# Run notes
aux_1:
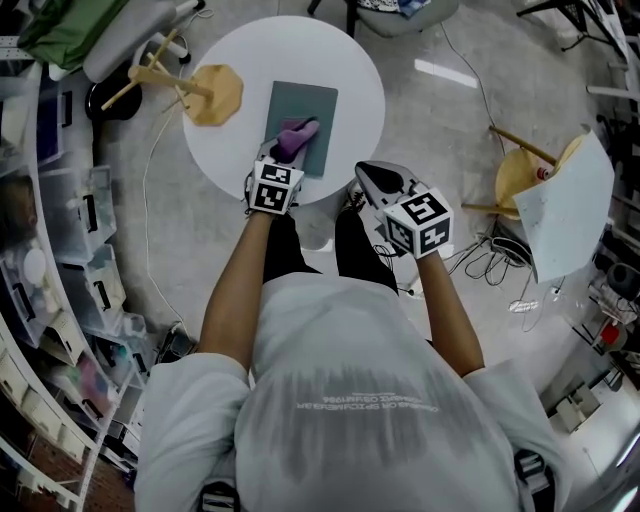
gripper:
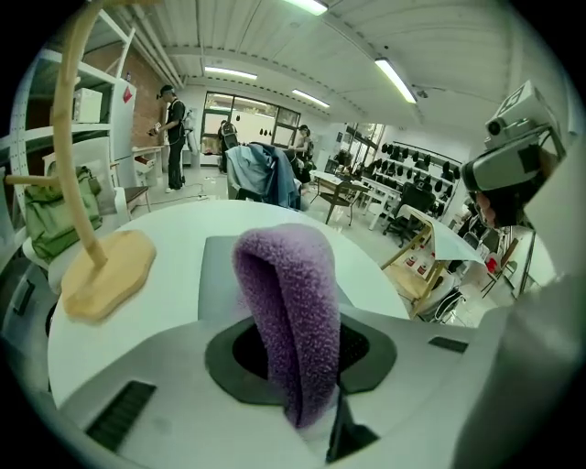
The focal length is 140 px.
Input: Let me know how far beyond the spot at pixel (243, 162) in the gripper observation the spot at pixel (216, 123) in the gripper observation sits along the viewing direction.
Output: ~276.9 centimetres
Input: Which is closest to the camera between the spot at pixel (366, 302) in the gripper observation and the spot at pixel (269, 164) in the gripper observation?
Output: The spot at pixel (366, 302) in the gripper observation
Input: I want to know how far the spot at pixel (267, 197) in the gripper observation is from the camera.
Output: ~86.2 centimetres
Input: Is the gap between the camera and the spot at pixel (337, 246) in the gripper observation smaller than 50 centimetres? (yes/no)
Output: Yes
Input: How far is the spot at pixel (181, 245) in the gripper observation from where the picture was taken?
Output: ~16.9 centimetres
